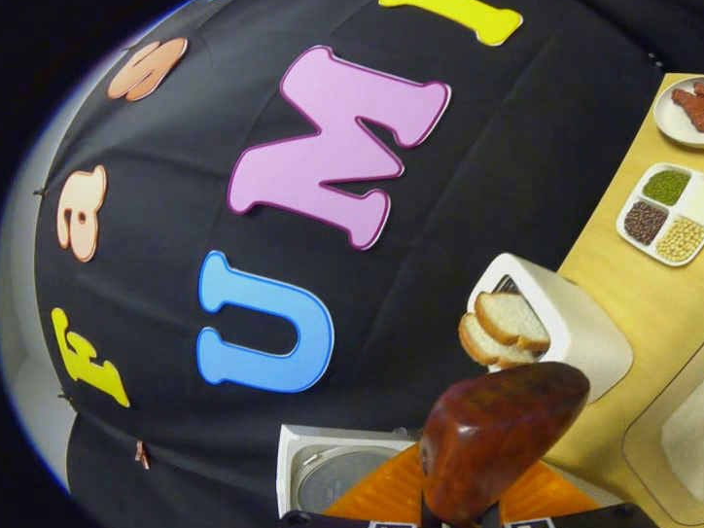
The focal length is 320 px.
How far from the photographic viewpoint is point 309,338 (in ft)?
2.042

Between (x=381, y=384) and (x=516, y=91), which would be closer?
(x=516, y=91)

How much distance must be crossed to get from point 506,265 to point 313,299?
1.181 feet

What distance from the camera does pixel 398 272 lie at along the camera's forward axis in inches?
22.92

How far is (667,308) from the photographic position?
0.233 m

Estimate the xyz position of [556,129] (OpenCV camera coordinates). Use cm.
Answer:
(37.1, -32.6, 47.5)

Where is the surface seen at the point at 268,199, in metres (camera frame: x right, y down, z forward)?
(-0.157, -0.131, 0.549)

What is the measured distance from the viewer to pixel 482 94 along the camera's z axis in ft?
1.543

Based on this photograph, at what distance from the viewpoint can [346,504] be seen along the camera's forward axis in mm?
73

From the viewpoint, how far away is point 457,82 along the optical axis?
0.466 m

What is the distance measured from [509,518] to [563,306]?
304 mm

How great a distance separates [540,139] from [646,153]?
212mm

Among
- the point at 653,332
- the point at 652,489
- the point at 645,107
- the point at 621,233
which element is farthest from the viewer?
the point at 645,107

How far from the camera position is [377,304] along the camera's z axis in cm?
60.2

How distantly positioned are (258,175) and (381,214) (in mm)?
245

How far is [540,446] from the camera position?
5.0cm

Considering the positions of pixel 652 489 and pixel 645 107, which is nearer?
pixel 652 489
